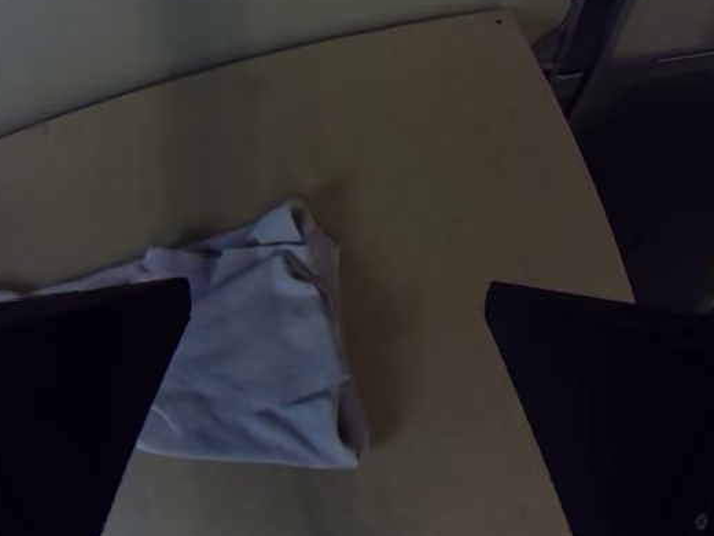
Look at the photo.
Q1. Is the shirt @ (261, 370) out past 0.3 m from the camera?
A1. Yes

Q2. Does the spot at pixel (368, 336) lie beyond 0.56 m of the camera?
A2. No

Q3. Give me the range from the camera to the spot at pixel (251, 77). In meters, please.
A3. Approx. 0.475 m

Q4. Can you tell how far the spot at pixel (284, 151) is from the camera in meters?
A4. Approx. 0.449 m

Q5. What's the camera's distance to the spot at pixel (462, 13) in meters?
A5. Approx. 0.488 m

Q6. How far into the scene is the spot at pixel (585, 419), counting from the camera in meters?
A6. Approx. 0.073 m

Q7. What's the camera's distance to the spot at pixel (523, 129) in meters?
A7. Approx. 0.432 m

